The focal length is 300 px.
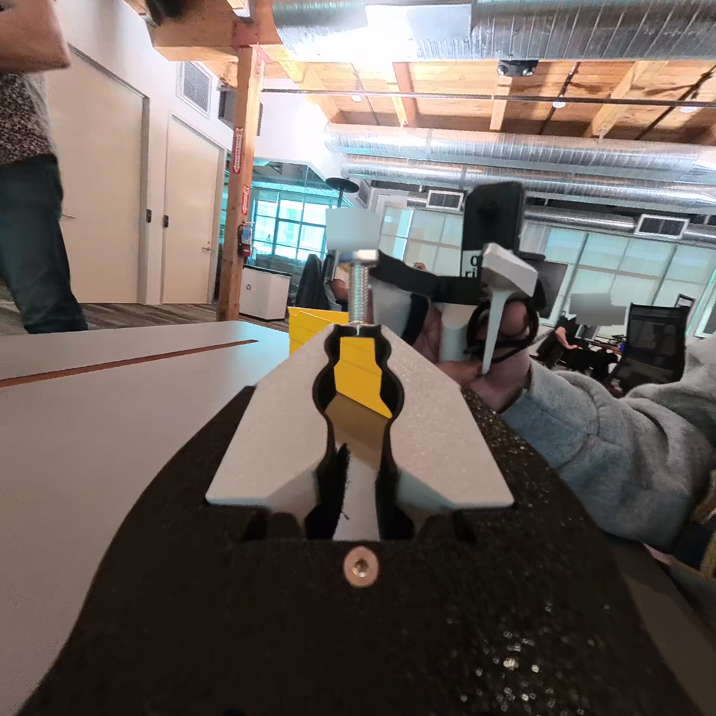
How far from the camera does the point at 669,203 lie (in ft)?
13.505

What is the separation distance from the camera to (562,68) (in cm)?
320.5

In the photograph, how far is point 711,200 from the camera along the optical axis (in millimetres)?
3854

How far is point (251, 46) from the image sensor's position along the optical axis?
3.000 metres

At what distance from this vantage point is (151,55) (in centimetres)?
334.8

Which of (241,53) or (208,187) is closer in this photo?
(241,53)

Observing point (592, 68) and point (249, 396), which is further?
point (592, 68)

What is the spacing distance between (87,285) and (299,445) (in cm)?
455.7

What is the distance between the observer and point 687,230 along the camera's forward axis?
4.977 meters

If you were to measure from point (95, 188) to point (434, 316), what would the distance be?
177.97 inches

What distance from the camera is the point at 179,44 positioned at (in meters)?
3.229

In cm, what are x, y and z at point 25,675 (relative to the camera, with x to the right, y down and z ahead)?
(-12.1, 11.6, 11.0)

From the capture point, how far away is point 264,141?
4.516 meters

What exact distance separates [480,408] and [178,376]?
412 millimetres

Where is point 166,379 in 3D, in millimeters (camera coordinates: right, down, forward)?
(-243, 27, 381)

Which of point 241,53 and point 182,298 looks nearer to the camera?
point 241,53

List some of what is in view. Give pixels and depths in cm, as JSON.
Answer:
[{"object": "person", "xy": [31, 232], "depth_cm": 98.8}, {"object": "silver bolt", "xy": [358, 294], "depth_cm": 13.7}]

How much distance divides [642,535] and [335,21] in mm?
3293
